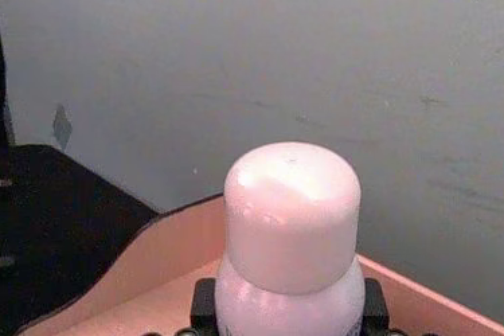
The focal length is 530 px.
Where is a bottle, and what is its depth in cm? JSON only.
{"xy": [288, 282], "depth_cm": 12.2}
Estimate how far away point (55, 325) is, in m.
0.337
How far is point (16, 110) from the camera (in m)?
0.972
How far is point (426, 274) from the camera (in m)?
0.417
